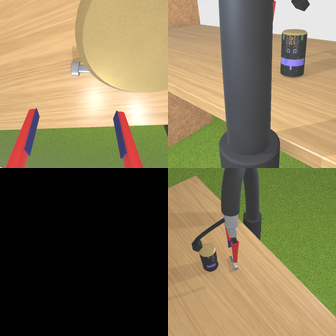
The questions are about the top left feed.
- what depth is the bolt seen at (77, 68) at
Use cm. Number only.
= 19.2
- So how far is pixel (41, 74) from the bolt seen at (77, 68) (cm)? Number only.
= 8.1
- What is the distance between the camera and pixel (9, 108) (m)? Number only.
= 0.323
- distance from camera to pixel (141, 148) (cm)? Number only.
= 219.4
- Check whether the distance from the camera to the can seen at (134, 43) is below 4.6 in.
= yep
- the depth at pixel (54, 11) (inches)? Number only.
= 6.5
